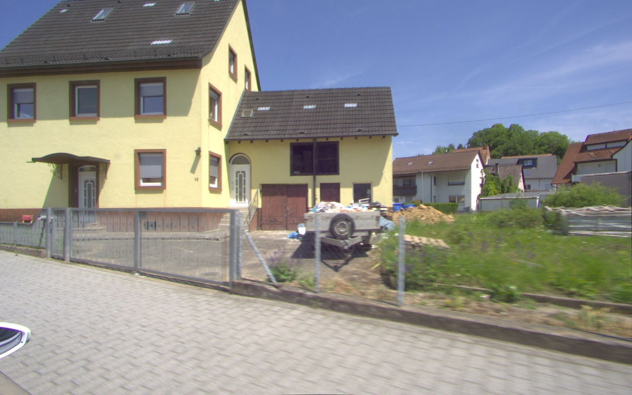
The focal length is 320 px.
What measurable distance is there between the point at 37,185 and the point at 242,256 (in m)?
14.0

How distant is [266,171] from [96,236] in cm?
908

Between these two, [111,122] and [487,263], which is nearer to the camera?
[487,263]

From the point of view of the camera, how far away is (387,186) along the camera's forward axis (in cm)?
1498

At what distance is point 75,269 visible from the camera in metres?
6.83

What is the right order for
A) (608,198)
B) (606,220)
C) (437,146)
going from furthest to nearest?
(437,146) > (608,198) > (606,220)

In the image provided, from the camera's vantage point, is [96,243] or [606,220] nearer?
[96,243]

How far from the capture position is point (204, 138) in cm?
1326

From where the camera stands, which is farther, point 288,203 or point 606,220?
point 288,203

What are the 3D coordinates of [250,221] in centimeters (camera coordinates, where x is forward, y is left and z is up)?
(1471, 302, -79)

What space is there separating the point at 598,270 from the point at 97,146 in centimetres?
1625

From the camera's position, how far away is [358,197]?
1534 cm

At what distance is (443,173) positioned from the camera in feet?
164

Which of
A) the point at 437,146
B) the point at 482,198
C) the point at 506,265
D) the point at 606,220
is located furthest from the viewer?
the point at 437,146

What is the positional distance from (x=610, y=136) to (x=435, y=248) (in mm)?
61109

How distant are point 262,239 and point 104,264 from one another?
5.80 meters

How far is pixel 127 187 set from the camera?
529 inches

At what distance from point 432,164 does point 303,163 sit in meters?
36.6

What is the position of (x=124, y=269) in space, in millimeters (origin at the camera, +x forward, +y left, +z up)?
(6940, 4125, -1359)

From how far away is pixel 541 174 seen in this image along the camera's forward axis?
67.7 meters

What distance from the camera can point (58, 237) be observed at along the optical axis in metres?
8.20

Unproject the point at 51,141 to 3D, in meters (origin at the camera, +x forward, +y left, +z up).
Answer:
(13.80, 11.31, 2.57)

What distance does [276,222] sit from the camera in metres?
15.7
